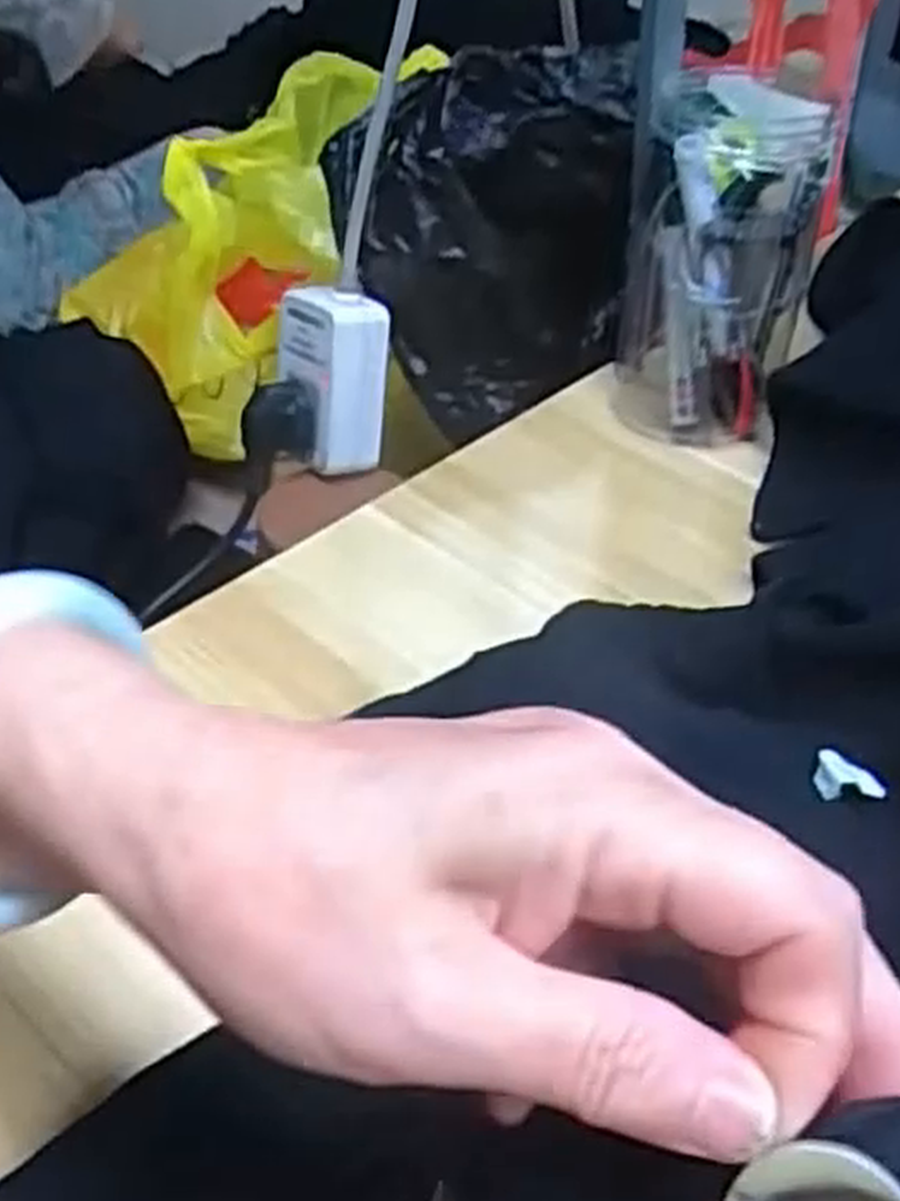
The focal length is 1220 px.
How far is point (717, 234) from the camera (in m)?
0.548
